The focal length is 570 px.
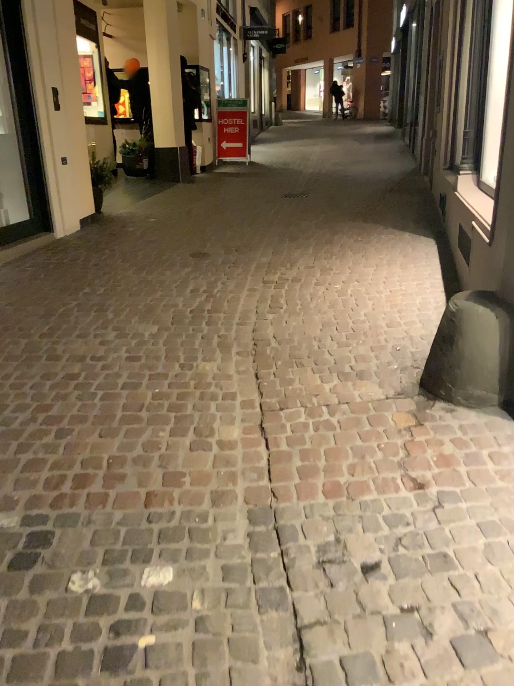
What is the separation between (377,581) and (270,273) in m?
3.08

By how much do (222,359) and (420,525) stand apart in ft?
5.01

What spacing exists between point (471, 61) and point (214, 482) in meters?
4.19

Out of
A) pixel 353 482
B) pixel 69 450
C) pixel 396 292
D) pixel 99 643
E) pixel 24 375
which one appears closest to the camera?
pixel 99 643

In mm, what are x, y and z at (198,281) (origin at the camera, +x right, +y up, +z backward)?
(-444, 415, -4352)

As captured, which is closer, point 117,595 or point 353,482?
point 117,595

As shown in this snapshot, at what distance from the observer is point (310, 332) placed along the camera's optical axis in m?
3.39

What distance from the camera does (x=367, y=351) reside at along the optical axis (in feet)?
10.1

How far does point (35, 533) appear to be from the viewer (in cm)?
188

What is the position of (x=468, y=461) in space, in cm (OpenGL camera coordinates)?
(82, -48, -218)

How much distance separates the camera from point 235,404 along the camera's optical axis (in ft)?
8.82

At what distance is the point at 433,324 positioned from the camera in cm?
331

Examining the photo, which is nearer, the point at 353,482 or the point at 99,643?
the point at 99,643

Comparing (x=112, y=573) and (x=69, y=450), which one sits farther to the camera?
(x=69, y=450)

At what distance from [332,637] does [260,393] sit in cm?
137

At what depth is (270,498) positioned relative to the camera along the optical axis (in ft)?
6.76

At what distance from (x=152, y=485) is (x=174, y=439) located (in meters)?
0.32

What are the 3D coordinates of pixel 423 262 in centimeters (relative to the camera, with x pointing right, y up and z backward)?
(130, 57, -442)

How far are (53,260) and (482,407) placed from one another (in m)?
3.78

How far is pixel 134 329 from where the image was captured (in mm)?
3492

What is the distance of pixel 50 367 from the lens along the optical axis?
301cm

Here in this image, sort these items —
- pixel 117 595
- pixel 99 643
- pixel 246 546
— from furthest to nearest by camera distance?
pixel 246 546, pixel 117 595, pixel 99 643

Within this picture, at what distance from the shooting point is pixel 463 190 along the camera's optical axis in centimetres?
394
